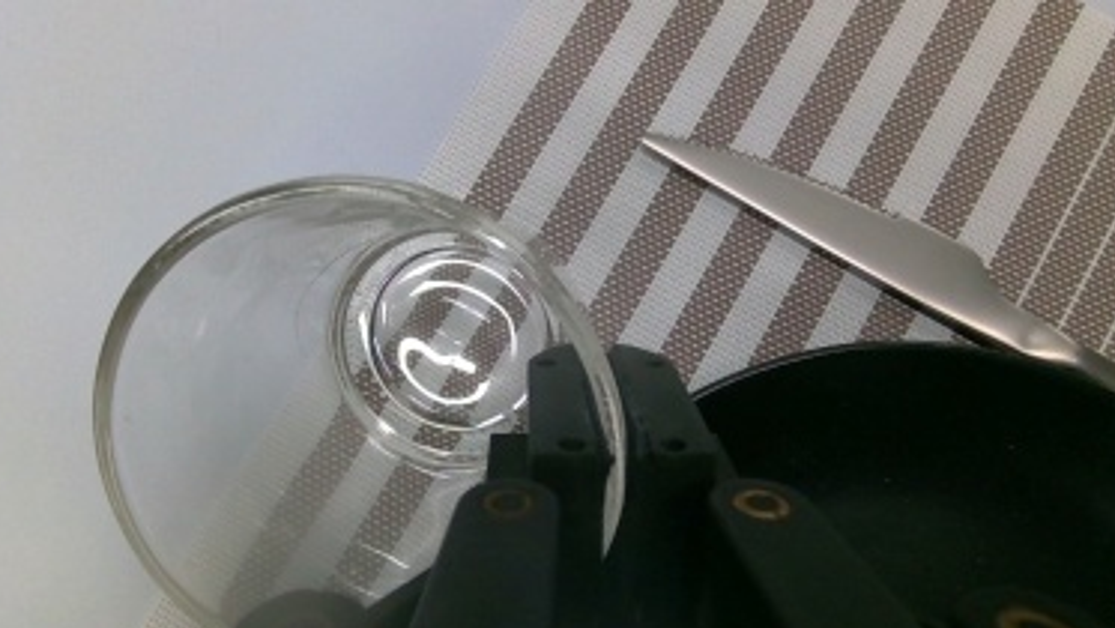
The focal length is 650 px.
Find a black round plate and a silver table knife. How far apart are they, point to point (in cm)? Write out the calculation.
Black round plate: at (952, 450), depth ≈ 16.4 cm
Silver table knife: at (862, 237), depth ≈ 18.0 cm
Gap in the image plane ≈ 5.9 cm
Depth gap = 18.0 - 16.4 = 1.6 cm
Total distance = sqrt(gap in the image plane^2 + depth gap^2) = sqrt(5.9^2 + 1.6^2) = 6.1 cm
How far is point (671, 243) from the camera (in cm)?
18.2
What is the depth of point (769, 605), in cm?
5.8
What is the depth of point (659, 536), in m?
0.08
